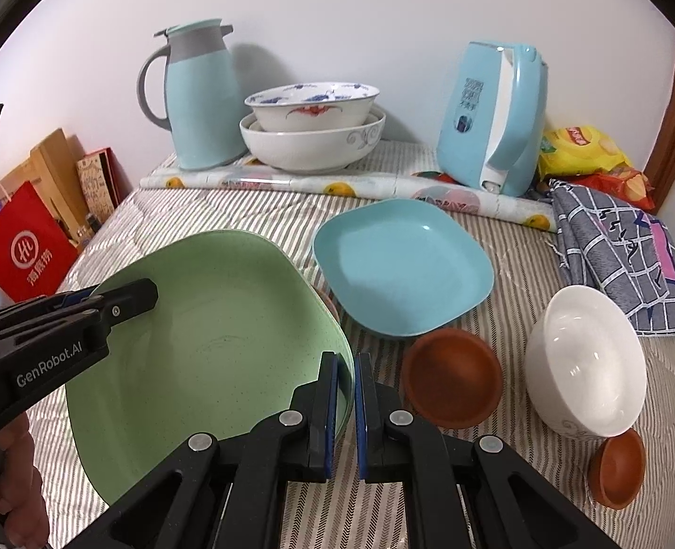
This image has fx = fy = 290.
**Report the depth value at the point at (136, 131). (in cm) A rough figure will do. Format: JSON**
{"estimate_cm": 50}

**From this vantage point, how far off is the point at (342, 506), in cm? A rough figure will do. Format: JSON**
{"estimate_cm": 14}

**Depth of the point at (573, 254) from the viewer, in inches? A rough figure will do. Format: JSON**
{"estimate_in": 9}

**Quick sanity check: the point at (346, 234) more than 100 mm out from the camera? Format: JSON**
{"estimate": true}

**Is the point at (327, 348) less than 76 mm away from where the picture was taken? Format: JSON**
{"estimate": false}

